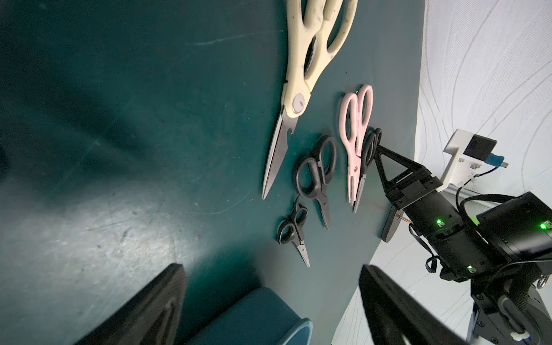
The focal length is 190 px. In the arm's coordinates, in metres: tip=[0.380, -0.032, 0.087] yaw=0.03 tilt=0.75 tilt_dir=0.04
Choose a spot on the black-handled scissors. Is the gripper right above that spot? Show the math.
Black-handled scissors: at (320, 173)
Where the gripper would land: (204, 205)
Error right in the image ~ 0.137 m
Error up in the image ~ -0.021 m (measured parallel to the ground, though from here the point appears above the landing spot)
Image right, in the arm's axes = (cos(yaw), sin(yaw)) = (cos(0.03), sin(0.03)) = (1.000, 0.030)
Image up, in the arm's axes = (-sin(yaw), cos(yaw)) = (-0.030, 1.000)
Move = error right * image right + error up * image up = 0.137 * (1.000, 0.030) + (-0.021) * (-0.030, 1.000) = (0.138, -0.017) m
New position = tip + move = (0.380, -0.032) + (0.138, -0.017) = (0.518, -0.049) m
Length of the move = sqrt(0.138**2 + (-0.017)**2) = 0.139 m
Lined up (within 0.02 m)? 0.139 >= 0.02, so no
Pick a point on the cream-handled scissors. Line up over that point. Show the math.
Cream-handled scissors: at (309, 31)
Where the gripper would land: (204, 205)
Error right in the image ~ 0.095 m
Error up in the image ~ 0.108 m
Image right, in the arm's axes = (cos(yaw), sin(yaw)) = (cos(0.03), sin(0.03)) = (1.000, 0.030)
Image up, in the arm's axes = (-sin(yaw), cos(yaw)) = (-0.030, 1.000)
Move = error right * image right + error up * image up = 0.095 * (1.000, 0.030) + 0.108 * (-0.030, 1.000) = (0.092, 0.111) m
New position = tip + move = (0.380, -0.032) + (0.092, 0.111) = (0.472, 0.079) m
Length of the move = sqrt(0.092**2 + 0.111**2) = 0.144 m
Lined up before moving (within 0.02 m)? 0.144 >= 0.02, so no
